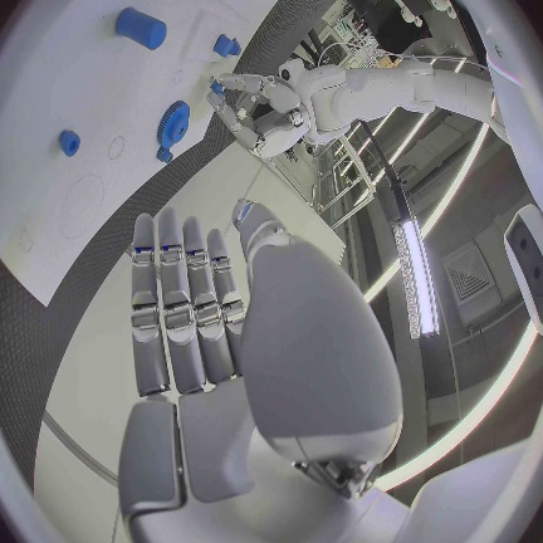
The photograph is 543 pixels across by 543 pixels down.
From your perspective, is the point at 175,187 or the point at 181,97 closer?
the point at 181,97

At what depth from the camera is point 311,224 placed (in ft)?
4.05

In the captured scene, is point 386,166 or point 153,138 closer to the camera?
point 153,138

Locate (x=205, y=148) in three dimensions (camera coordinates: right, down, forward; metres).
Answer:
(-0.186, -0.282, 0.415)

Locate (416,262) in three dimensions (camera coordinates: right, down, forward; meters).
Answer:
(0.554, -0.030, 0.510)

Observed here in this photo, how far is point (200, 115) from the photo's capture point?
25.5 cm

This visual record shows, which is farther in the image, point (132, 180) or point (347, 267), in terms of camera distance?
point (347, 267)

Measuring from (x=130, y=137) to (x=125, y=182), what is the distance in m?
0.06

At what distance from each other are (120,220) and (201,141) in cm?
25.4

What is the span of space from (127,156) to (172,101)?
0.281ft

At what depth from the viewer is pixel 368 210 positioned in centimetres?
233.0

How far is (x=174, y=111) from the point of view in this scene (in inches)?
6.71

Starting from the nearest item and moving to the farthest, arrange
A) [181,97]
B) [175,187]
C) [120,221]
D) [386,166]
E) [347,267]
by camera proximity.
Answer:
[181,97] < [120,221] < [175,187] < [386,166] < [347,267]

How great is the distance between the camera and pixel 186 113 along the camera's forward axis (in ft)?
0.63

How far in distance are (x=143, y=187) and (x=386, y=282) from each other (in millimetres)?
2141

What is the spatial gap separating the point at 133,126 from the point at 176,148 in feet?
0.48

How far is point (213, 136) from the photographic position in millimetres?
404

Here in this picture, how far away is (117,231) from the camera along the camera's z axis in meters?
0.22

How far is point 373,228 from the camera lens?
2203 millimetres

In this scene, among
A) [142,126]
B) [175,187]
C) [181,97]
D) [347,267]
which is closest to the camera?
[142,126]

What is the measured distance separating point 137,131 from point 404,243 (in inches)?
31.62

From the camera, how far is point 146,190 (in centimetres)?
25.1

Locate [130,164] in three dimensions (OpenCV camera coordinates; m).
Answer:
(-0.187, -0.116, 0.161)
